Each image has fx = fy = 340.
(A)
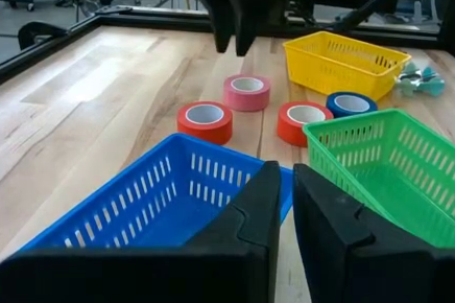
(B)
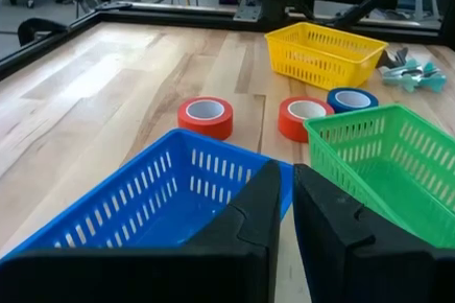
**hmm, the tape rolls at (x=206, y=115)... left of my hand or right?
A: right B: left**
B

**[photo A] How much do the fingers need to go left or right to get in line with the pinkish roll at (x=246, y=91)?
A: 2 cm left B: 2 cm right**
A

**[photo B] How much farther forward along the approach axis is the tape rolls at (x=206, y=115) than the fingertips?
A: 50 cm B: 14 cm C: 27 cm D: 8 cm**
C

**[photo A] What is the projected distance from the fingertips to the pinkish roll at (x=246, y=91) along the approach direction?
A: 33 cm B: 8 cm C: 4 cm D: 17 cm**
A

